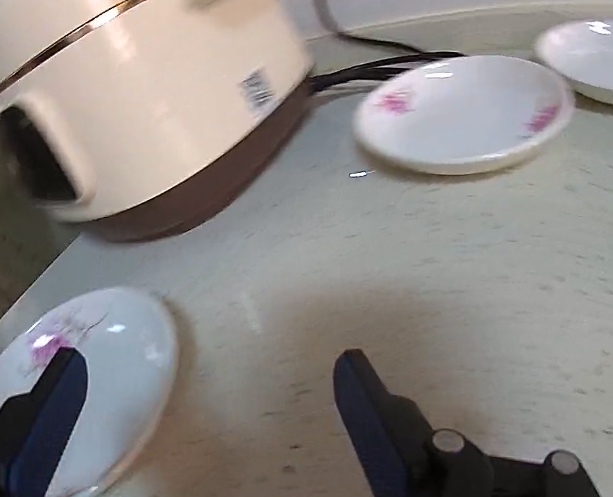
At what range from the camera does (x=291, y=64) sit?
324 mm

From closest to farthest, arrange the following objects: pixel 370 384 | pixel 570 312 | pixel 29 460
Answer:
pixel 29 460 < pixel 370 384 < pixel 570 312

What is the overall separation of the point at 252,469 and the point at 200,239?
177mm

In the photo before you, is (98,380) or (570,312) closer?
(570,312)

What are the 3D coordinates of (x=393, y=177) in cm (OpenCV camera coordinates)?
(5.6, -4.4, 26.8)

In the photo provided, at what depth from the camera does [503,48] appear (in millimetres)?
354

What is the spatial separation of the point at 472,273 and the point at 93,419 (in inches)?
7.98

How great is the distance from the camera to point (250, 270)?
0.249 m

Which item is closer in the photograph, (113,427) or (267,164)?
(113,427)

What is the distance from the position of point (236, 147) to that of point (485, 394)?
219 mm

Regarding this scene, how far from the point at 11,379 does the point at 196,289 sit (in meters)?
0.133

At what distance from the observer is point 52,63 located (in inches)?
8.14

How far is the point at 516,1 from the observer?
32.6 cm

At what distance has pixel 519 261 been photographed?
186 mm

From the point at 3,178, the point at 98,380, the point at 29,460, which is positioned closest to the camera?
the point at 29,460

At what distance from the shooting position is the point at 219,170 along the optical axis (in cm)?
28.4

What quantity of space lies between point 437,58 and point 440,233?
0.242 m

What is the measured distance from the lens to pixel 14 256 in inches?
24.30

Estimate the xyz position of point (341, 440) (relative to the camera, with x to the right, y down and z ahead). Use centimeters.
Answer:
(1.6, 7.2, 15.3)

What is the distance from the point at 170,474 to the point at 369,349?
101 millimetres

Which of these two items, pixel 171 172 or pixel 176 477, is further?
pixel 171 172

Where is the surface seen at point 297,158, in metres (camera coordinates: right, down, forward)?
(-0.006, -0.069, 0.330)

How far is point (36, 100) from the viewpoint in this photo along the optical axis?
0.705 ft
